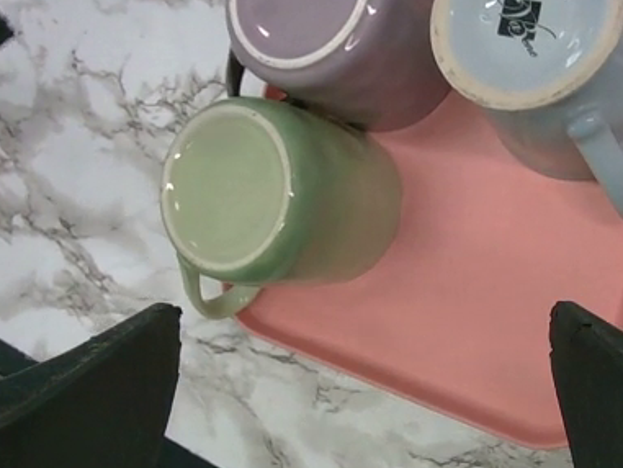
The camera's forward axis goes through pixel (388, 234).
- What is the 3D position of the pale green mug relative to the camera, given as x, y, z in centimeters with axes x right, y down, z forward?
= (-4.5, -1.6, 26.0)
